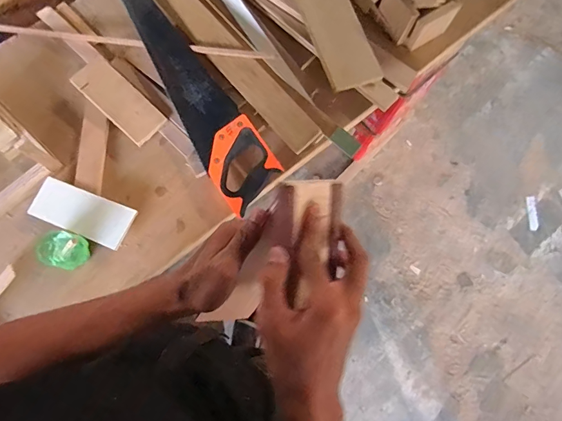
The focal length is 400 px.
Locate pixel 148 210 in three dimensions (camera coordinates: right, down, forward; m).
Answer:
(-0.232, 0.000, 0.698)

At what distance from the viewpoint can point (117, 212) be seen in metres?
0.66

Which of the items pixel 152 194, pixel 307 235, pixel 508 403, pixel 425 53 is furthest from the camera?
pixel 508 403

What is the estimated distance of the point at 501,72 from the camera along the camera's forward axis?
1.62 m

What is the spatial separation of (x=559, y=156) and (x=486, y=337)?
2.499ft

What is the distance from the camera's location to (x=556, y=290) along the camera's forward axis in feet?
4.78

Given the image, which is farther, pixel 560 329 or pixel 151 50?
pixel 560 329

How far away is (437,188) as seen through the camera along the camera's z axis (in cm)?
154.3

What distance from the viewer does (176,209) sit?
2.291 ft

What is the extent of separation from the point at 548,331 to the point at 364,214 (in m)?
0.78

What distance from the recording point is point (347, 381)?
1.39m

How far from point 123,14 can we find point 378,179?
3.559 feet

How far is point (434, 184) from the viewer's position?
5.081 feet

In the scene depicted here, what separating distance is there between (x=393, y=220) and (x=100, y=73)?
3.759ft

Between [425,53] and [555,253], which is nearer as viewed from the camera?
[425,53]

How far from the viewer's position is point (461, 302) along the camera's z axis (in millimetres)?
1483

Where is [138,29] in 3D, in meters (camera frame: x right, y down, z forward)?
(-0.262, -0.332, 0.726)

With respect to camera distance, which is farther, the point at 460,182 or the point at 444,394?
the point at 460,182

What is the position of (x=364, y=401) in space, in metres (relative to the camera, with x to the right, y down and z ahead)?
(0.287, 0.657, 1.378)

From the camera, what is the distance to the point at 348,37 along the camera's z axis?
735 mm

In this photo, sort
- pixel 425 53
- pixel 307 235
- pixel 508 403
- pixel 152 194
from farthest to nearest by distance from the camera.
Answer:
pixel 508 403 > pixel 425 53 > pixel 152 194 > pixel 307 235

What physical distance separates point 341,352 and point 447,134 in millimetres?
1475

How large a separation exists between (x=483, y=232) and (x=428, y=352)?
0.49 meters
